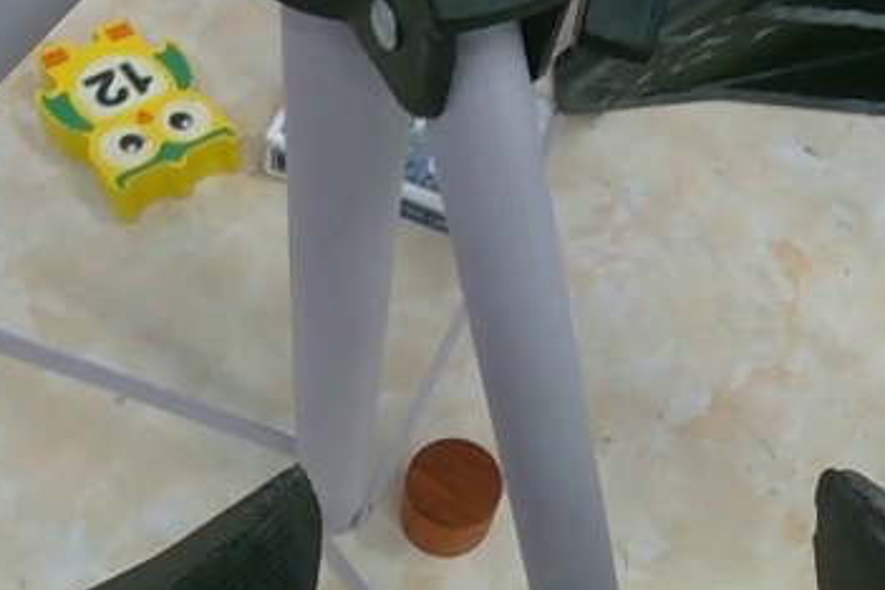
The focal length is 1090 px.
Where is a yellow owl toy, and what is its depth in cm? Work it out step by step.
Pixel: (144, 129)
Opposite edges: (84, 46), (188, 195)
Span in the image = √((188 - 84)² + (195 - 46)²) = 182 px
Physical span ≈ 6.6 cm
Distance from the camera = focal length · physical span / span in the image = 1090 · 6.6 / 182 = 39.5 cm
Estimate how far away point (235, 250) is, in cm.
38.3
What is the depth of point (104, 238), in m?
0.375
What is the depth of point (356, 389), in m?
0.235
